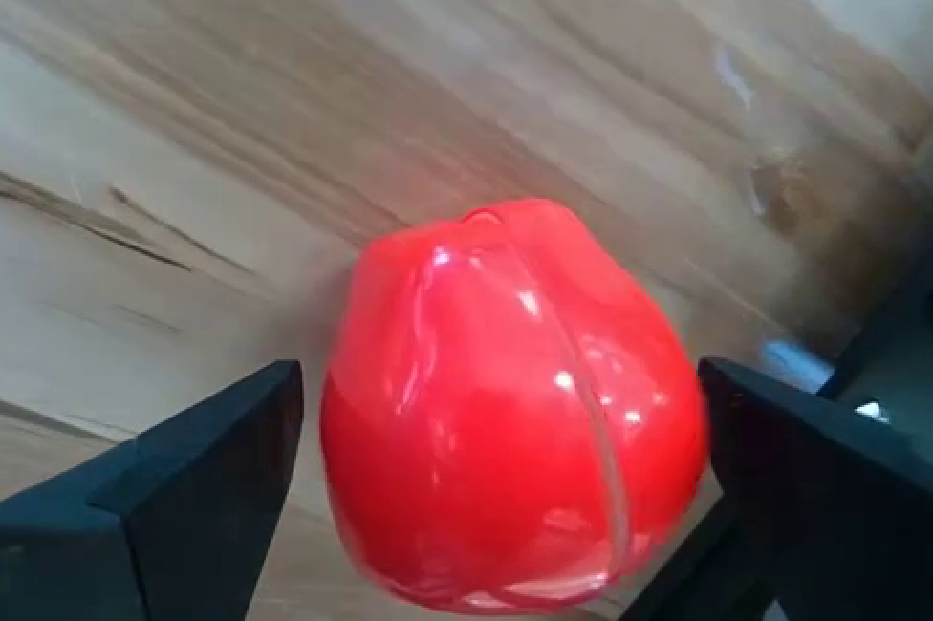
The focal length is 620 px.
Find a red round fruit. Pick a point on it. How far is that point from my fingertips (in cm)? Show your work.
Where the fingertips would meet: at (503, 385), depth ≈ 10.9 cm
Red round fruit: at (515, 402), depth ≈ 7.8 cm
Ahead = object depth − fingertip depth = 7.8 − 10.9 = -3.1 cm
Right of the fingertips ≈ -0.1 cm
Down from the fingertips ≈ -0.3 cm
Total distance = √(ahead² + right² + down²) = √((-3.1)² + (-0.1)² + (-0.3)²) = 3.1 cm
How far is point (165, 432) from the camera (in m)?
0.077
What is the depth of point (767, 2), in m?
0.114
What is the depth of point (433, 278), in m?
0.086
